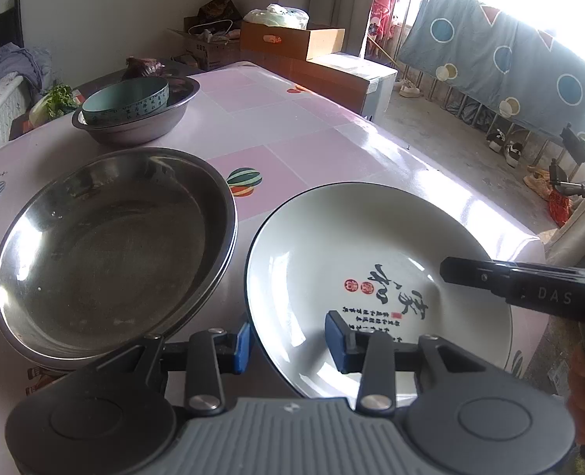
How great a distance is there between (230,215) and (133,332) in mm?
99

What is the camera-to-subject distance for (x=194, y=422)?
0.05 metres

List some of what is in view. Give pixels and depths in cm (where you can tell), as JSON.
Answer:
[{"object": "steel bowl", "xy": [144, 130], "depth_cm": 28.1}, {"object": "teal bowl", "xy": [126, 100]}, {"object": "white plate", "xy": [366, 233], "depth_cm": 20.6}, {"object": "pink table", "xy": [311, 116], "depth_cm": 38.1}]

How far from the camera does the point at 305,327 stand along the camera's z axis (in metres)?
0.16

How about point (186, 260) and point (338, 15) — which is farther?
point (338, 15)

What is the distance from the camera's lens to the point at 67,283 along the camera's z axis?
0.17m

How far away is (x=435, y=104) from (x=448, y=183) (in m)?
2.33

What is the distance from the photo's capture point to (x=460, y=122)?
1911 millimetres

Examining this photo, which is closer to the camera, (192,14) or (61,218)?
(61,218)

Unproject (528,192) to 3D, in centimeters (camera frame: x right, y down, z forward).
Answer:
(149.3, -30.8, 138.1)

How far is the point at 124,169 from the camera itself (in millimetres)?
226

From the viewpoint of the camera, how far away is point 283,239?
183 millimetres

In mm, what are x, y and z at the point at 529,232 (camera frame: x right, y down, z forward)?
(316, -12, 293)

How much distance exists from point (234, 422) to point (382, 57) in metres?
2.87

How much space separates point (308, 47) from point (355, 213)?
36.86 inches

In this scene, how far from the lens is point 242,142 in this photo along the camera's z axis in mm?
319

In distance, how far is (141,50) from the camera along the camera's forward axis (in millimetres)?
1358

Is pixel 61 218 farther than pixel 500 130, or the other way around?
pixel 500 130
